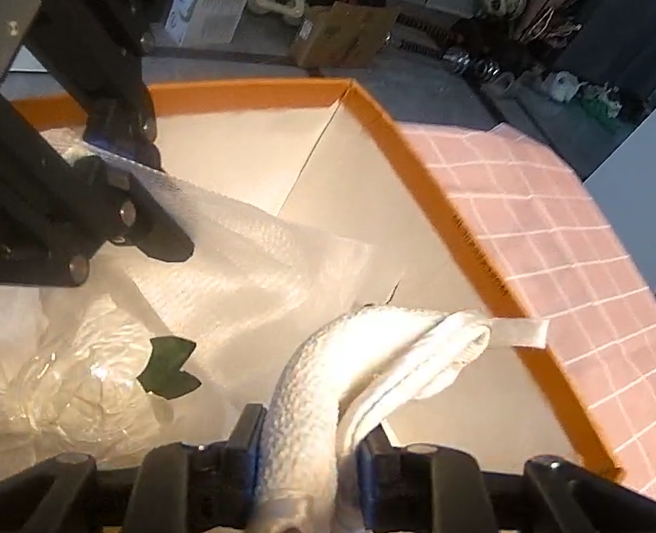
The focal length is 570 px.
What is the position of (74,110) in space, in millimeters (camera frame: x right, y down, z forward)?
(-94, -59, 193)

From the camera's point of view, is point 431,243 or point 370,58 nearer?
point 431,243

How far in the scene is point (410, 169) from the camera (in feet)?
0.845

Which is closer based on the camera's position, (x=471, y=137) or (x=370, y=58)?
(x=471, y=137)

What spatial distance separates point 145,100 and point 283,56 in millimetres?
1733

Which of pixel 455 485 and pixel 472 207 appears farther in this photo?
pixel 472 207

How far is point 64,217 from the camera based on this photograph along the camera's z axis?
136mm

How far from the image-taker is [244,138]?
258mm

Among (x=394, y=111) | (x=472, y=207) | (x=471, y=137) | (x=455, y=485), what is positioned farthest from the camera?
(x=394, y=111)

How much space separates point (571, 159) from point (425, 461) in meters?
2.514

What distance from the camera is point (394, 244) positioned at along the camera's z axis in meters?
0.270

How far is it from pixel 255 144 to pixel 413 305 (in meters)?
0.106

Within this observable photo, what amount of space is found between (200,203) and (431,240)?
112 mm

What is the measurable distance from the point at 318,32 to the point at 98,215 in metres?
1.705

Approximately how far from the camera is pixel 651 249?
67.23 inches

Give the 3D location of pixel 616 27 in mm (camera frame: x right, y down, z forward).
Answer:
(1463, -1222, 2472)

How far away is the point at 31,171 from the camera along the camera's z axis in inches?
4.71

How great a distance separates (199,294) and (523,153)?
438 millimetres

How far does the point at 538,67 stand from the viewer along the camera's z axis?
2.555 meters

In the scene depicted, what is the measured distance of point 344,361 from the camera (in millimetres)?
131

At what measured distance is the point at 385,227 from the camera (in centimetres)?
27.3

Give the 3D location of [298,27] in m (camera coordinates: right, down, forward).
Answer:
(-0.102, -0.842, 1.898)

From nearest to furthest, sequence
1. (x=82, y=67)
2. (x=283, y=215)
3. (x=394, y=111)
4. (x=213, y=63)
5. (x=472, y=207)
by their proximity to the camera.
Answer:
(x=82, y=67)
(x=283, y=215)
(x=472, y=207)
(x=213, y=63)
(x=394, y=111)
